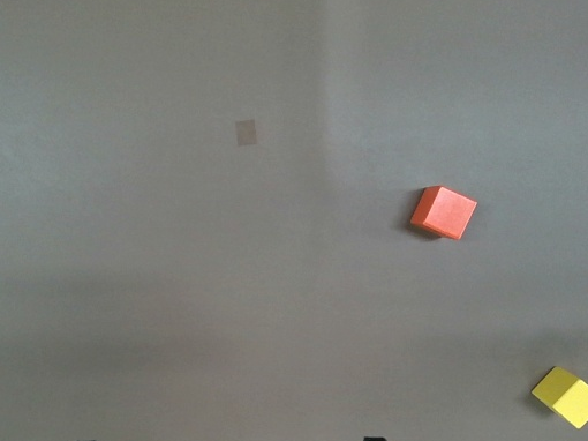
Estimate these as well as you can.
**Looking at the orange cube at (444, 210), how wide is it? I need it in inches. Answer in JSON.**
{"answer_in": 2.3}

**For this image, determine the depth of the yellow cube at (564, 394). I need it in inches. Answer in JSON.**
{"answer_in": 21.9}

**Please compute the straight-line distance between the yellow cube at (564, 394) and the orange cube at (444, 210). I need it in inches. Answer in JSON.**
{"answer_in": 11.1}

